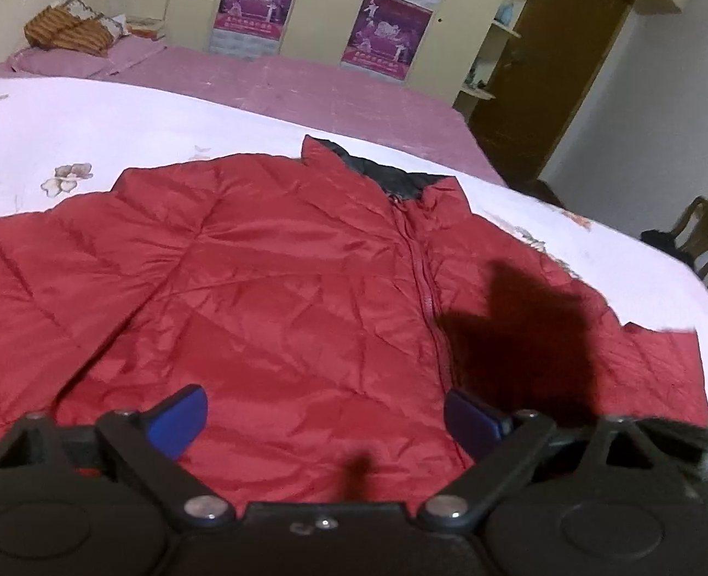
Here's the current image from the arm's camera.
(1) Seen from the camera, which is farther off, point (247, 27) or point (104, 351)?
Solution: point (247, 27)
(2) how far point (332, 98) from point (247, 27)
[cm]
Solution: 101 cm
(3) What's the distance from my viewpoint to point (604, 93)? [cm]
Solution: 246 cm
(4) is point (377, 185) behind point (159, 61) depth-wise
Solution: no
(5) Need depth of point (402, 440) from the camera. [cm]
Solution: 20 cm
